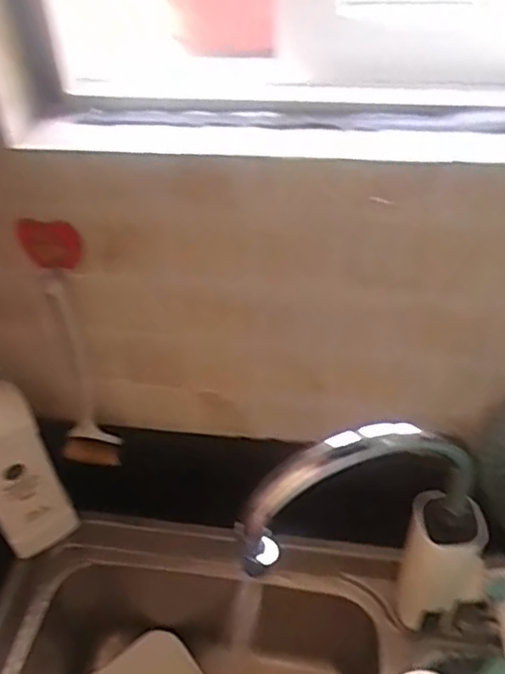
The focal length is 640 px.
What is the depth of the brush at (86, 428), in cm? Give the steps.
Edges: (63, 269), (86, 463)
Real span across the line of sight ≈ 20.2 cm
Apparent span = √((86 − 63)² + (463 − 269)²) = 195 px
Distance = focal length × real span / apparent span = 640 × 20.2 / 195 = 66.3 cm
